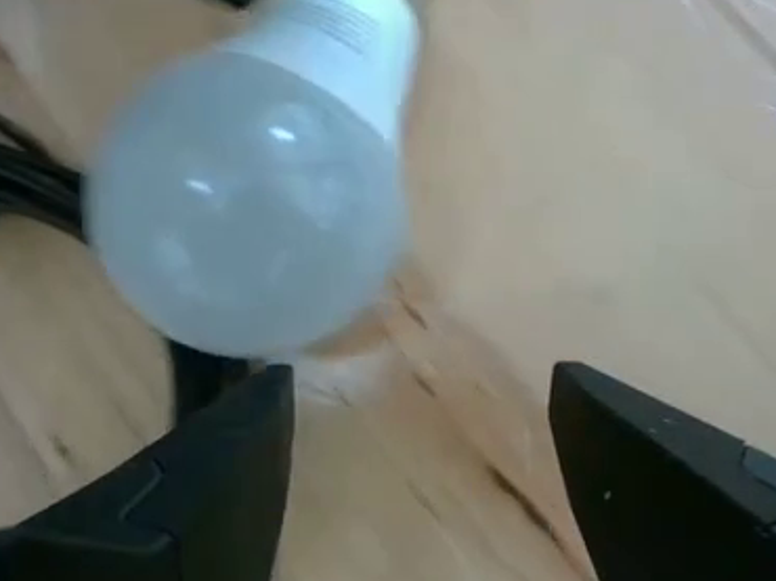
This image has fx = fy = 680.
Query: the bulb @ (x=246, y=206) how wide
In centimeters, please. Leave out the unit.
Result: 4.6
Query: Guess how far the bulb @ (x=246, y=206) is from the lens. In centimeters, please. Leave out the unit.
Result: 10.9
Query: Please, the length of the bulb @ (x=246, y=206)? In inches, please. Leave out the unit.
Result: 2.8
